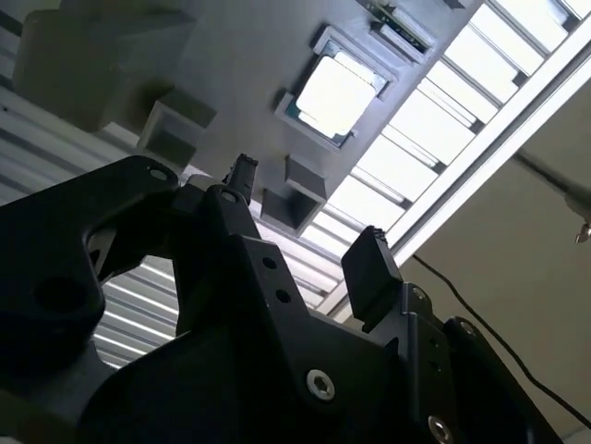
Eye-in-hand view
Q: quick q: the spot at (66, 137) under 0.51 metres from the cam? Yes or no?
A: yes
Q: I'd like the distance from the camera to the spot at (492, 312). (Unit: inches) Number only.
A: 59.2
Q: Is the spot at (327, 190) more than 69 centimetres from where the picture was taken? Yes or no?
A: no
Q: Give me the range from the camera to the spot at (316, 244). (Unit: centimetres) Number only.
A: 32.8
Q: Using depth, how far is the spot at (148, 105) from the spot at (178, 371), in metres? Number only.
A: 0.236
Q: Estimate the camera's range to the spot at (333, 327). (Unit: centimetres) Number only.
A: 8.7
